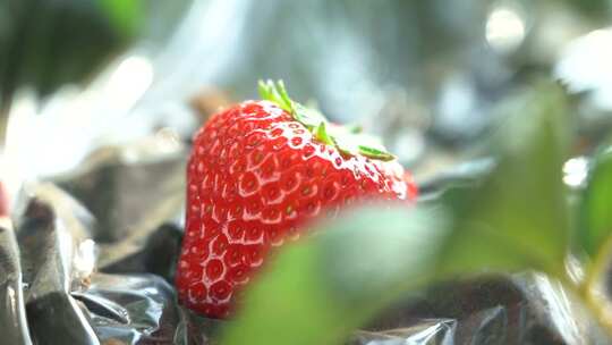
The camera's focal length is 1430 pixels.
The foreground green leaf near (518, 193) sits 6.8 inches from the camera.
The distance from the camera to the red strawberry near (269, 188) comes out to 9.1 inches.
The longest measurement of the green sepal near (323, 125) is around 1.0 inches.
